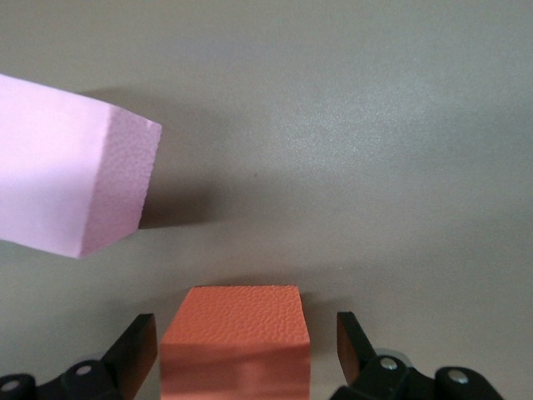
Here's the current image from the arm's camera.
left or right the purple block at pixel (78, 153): Left.
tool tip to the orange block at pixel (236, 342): 4 cm.
